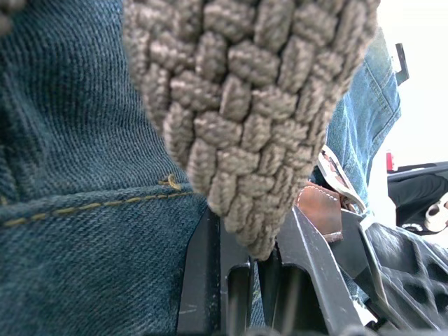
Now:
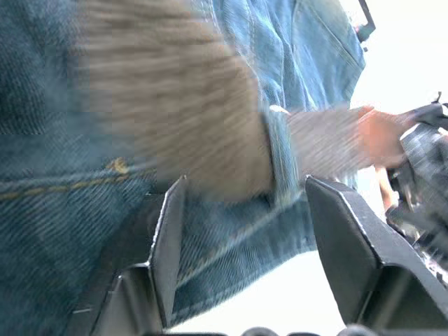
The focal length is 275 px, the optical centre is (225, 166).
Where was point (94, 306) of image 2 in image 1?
on the gripper
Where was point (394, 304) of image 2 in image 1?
on the gripper
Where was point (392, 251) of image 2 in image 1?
on the gripper
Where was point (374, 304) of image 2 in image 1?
on the gripper
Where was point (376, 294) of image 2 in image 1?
on the gripper
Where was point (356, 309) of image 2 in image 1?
on the gripper
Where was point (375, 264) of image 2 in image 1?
on the gripper
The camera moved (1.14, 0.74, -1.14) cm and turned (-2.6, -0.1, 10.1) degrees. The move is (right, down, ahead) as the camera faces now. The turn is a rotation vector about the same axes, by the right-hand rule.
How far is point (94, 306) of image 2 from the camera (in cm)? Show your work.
Match in image 1: it moves with the camera, so can't triangulate
Depth by eye ≈ 5.4 cm
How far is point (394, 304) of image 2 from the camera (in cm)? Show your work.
Match in image 1: it moves with the camera, so can't triangulate
Depth by eye ≈ 6.0 cm
